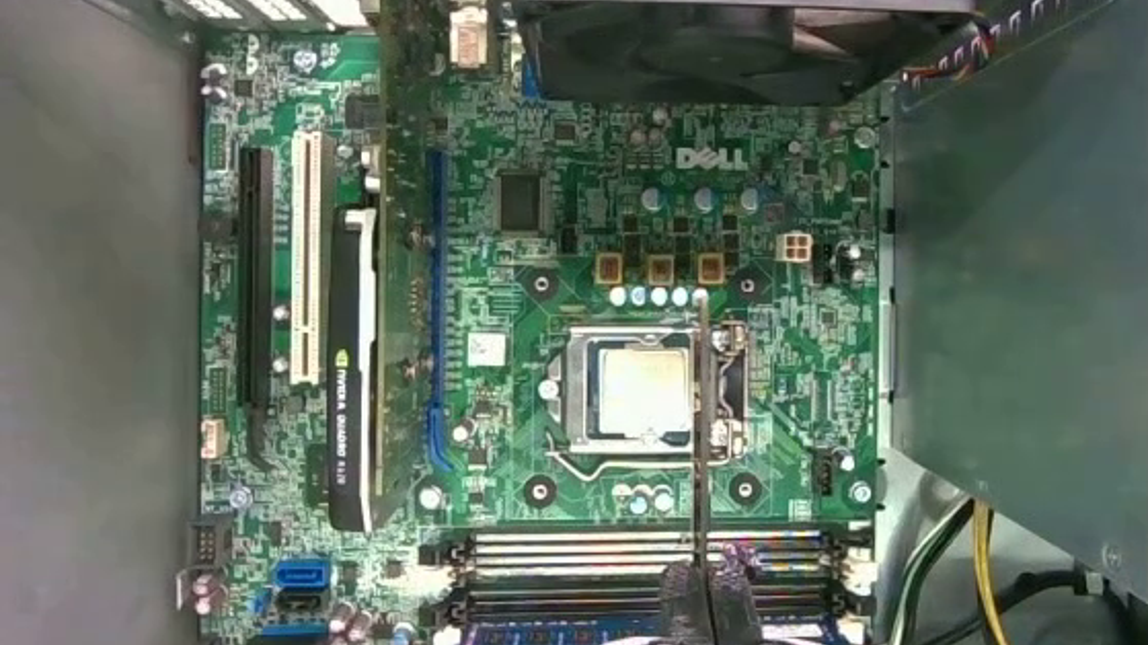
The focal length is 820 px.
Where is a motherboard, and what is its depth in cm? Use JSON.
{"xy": [485, 296], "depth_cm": 29.2}
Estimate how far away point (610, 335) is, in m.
0.29
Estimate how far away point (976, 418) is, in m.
0.24
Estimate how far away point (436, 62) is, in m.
0.28
